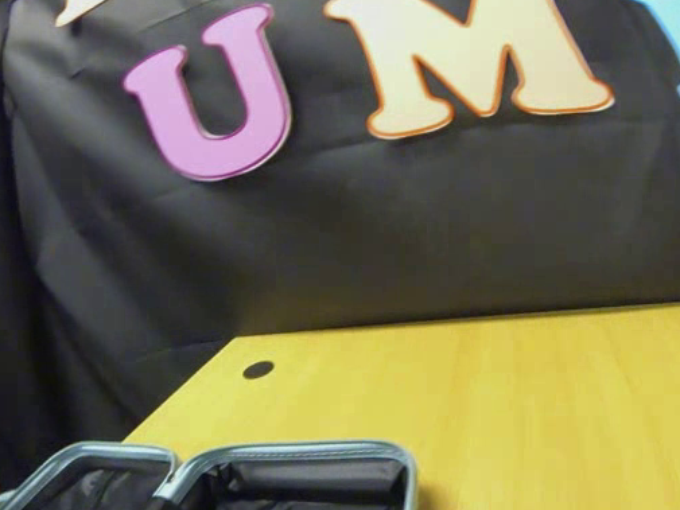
Looking through the camera, the wooden table at (x=624, y=448) is about 33 cm away.
The distance between the lens and the spot at pixel (x=403, y=28) is 56 cm.
The range from the camera to the spot at pixel (x=19, y=280) is 73 cm.
In the real scene, the wooden table at (x=624, y=448) and the spot at pixel (x=325, y=261) are separated by 53 cm, point to point.
